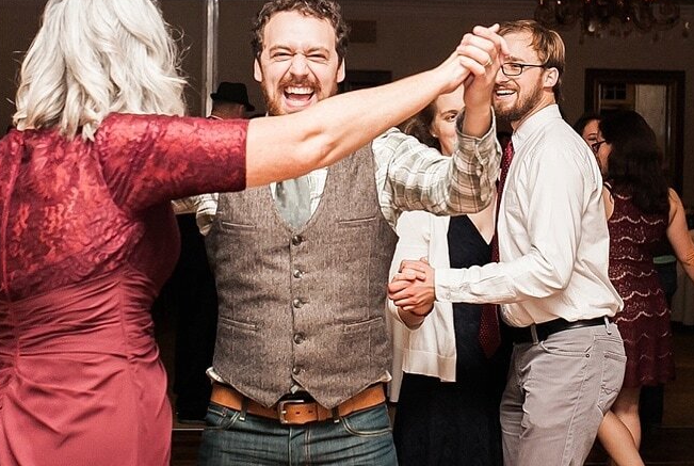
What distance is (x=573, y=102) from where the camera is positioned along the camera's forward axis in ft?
49.9

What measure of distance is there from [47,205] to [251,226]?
497 mm

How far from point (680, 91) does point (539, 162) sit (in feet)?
43.3

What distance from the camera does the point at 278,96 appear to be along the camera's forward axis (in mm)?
2234

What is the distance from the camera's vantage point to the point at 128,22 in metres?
1.79

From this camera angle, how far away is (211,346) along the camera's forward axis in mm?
5637

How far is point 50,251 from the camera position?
68.8 inches

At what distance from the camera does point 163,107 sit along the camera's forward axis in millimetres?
1817

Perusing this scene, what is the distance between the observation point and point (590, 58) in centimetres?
1514

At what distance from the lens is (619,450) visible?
165 inches

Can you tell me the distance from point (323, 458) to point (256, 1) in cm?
1151

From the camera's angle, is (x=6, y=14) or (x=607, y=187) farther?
(x=6, y=14)

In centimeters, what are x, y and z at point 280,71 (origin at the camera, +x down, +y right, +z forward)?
(-30, -12, 222)

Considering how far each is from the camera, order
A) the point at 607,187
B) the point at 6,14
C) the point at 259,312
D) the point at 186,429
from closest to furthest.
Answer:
1. the point at 259,312
2. the point at 607,187
3. the point at 186,429
4. the point at 6,14

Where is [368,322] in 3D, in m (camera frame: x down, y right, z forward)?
(0.17, 0.04, 2.22)

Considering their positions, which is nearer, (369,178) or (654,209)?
(369,178)

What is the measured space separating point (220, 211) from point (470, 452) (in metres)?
1.12

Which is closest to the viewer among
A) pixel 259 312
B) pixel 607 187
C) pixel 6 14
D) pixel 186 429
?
pixel 259 312

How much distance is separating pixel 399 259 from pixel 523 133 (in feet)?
1.47

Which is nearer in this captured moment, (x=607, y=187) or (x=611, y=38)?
(x=607, y=187)

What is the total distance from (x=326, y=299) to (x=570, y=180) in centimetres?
85

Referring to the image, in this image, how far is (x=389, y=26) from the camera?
14493 mm

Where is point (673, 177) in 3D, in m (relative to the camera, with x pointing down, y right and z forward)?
(-0.71, 4.14, 15.36)
